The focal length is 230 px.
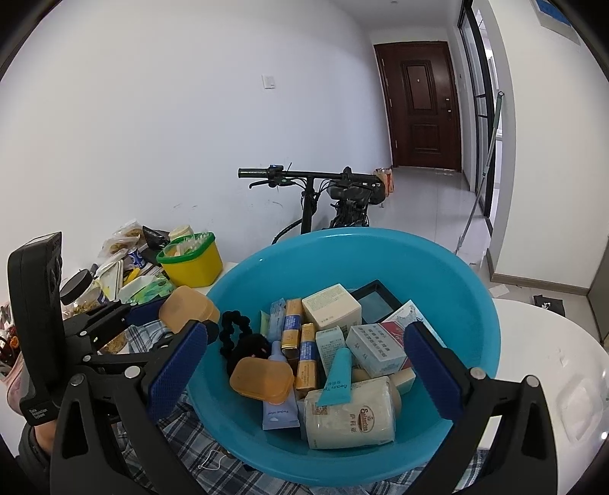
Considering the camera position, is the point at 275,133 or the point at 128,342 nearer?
the point at 128,342

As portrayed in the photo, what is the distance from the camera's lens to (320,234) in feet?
1.242

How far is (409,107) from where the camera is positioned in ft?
9.442

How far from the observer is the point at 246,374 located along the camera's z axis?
0.211 metres

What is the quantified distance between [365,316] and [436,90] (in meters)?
3.890

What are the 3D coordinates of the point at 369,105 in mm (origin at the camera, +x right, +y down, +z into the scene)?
(828, -1843, 2381)

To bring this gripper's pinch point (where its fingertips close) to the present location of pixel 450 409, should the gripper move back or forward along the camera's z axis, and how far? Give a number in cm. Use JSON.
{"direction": "back", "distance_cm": 7.4}

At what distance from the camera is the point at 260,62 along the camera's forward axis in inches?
35.94

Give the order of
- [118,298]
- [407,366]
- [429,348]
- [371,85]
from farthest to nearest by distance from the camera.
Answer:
[371,85] → [118,298] → [407,366] → [429,348]

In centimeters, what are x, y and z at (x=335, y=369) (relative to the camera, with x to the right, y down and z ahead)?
(2.9, 10.4, 19.3)

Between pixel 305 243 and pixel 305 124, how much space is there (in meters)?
1.281

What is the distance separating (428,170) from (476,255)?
2.455m

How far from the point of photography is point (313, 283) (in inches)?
14.91

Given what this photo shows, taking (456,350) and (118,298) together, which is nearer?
(456,350)

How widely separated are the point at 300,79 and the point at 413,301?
152.2cm

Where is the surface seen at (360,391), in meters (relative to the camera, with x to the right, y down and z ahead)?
(0.047, 0.111, 0.164)

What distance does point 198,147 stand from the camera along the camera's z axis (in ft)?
2.563

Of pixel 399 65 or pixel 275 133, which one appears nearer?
pixel 275 133

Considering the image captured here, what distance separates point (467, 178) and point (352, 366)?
3.510 metres

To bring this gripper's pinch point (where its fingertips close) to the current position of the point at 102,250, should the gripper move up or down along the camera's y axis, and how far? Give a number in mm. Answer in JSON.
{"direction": "up", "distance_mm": 49}

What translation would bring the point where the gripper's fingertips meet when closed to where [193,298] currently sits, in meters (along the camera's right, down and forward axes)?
(-0.090, -0.001, 0.046)

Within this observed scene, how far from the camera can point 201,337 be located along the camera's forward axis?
3.94 inches

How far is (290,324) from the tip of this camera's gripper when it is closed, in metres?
0.158

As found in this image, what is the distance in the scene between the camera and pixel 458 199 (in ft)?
7.552

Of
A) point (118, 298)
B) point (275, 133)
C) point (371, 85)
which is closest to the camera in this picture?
point (118, 298)

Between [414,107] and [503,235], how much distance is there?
2.893 meters

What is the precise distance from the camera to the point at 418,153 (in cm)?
323.4
